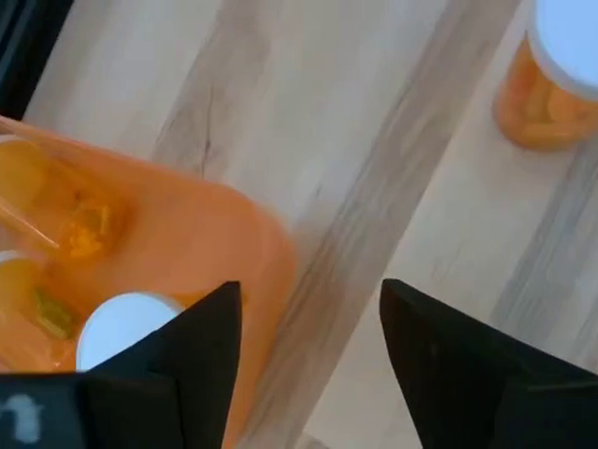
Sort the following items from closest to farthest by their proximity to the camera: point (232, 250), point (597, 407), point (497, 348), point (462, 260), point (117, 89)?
point (597, 407) → point (497, 348) → point (462, 260) → point (232, 250) → point (117, 89)

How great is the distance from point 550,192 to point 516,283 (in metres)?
0.038

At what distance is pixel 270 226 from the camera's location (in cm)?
18.7

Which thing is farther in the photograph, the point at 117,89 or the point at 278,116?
the point at 117,89

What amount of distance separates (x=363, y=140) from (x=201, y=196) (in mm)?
81

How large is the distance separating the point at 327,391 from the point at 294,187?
91 mm

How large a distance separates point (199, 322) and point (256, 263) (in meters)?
0.106

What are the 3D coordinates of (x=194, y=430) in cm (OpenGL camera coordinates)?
(-1.7, -3.5, -6.6)

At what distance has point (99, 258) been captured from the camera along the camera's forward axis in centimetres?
20.0

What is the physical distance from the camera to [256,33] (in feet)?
0.656

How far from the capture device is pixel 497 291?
0.163m

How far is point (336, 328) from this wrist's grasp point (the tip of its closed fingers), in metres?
0.072

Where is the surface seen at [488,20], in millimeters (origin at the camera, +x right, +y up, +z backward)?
(80, 86, -174)

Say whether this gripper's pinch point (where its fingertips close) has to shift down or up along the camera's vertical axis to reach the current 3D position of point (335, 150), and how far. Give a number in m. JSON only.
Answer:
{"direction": "up", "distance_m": 0.054}

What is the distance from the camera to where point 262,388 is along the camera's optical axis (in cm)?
18.1

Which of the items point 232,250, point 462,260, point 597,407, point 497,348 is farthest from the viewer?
point 232,250

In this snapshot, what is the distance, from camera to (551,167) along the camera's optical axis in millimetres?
163

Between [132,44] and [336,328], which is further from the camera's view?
[132,44]

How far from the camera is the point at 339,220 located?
18.1 centimetres

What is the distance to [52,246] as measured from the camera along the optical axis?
0.184 meters

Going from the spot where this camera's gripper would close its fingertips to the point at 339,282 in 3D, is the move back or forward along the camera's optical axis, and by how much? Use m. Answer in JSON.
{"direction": "forward", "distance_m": 0.068}

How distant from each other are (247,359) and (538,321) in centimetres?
11.6

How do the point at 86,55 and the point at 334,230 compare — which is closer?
the point at 334,230

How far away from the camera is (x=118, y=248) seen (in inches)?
8.02

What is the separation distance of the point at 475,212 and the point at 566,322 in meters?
0.052

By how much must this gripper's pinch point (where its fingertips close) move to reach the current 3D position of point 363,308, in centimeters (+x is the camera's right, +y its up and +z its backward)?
(2.3, -1.6, -6.5)

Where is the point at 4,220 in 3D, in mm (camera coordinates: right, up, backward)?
(-137, 2, -178)
